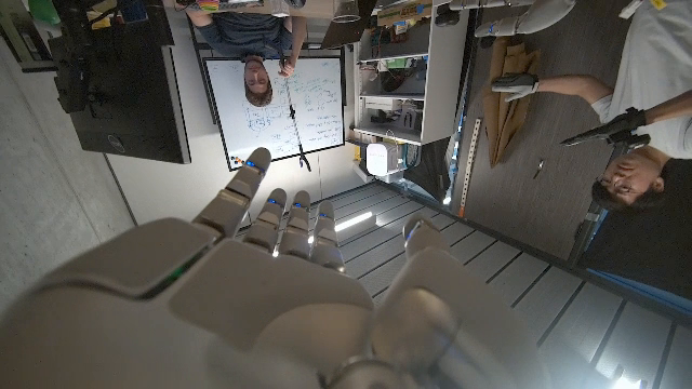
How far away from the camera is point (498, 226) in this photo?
2.127 metres

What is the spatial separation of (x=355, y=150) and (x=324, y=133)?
64.0cm

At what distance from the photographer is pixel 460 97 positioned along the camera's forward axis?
2.097 meters

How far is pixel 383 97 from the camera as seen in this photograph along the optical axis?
2250 millimetres

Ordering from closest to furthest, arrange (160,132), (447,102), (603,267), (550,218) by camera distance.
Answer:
(160,132)
(603,267)
(550,218)
(447,102)

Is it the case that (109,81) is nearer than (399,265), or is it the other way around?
(109,81)

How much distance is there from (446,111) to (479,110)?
0.873 ft

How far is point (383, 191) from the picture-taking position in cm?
304.7

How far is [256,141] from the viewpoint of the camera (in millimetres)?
2075

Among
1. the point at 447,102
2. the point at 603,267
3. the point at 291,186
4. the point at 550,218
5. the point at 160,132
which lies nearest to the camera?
the point at 160,132

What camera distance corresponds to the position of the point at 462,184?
231.4 centimetres

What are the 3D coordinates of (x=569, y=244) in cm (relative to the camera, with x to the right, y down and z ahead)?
(161.4, 29.1, 169.5)

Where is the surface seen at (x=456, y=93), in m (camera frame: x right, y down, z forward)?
(0.998, -0.852, 2.066)

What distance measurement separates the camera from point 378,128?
2.441 metres

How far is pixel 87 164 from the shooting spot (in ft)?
4.751

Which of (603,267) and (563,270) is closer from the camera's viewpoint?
(603,267)

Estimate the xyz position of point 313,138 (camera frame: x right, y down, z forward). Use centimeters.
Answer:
(-27.1, -54.8, 230.8)

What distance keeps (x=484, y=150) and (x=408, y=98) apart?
2.537ft

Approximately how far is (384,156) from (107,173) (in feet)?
7.156

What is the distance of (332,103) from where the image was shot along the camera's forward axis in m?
2.273

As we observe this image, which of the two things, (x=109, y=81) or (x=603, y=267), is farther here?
(x=603, y=267)

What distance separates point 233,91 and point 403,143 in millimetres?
1552

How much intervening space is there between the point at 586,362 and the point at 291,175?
2509 mm
